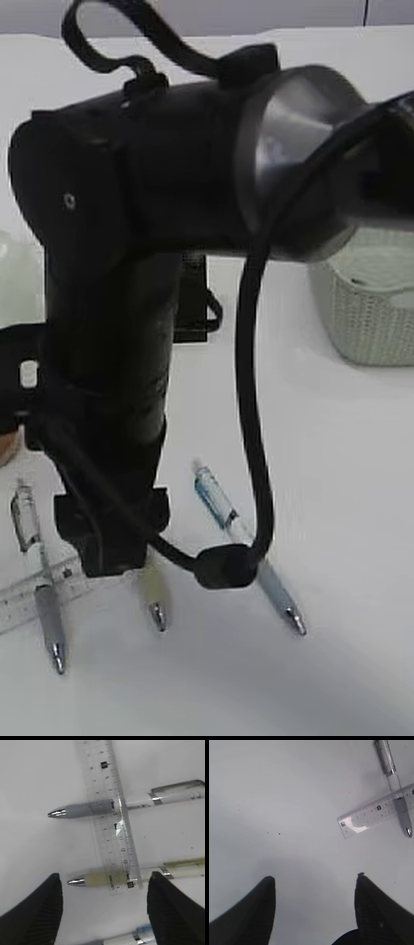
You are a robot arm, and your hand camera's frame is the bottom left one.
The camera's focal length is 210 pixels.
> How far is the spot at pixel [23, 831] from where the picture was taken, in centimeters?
18.8 centimeters.
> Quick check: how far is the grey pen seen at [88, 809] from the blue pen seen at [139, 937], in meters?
Around 0.132 meters.
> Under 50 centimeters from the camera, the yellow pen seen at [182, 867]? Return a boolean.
true
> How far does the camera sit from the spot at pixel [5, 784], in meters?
About 0.179 meters from the camera.
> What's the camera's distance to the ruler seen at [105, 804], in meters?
Depth: 0.175 meters.
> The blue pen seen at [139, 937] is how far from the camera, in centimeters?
That's 20.6 centimeters.
